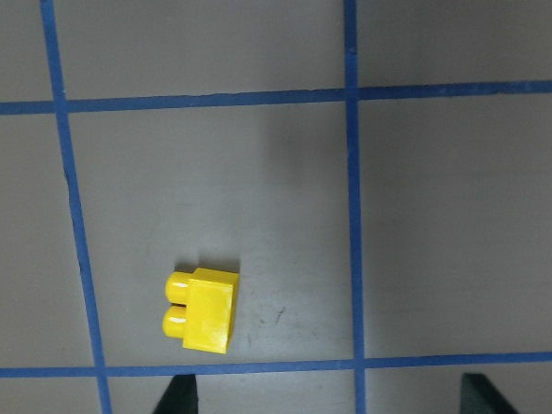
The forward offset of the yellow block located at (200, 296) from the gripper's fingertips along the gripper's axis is 18.5 cm.
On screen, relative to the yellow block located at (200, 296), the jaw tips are lower.
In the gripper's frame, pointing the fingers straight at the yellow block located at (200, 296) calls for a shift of 9.2 cm to the left and 2.0 cm down.
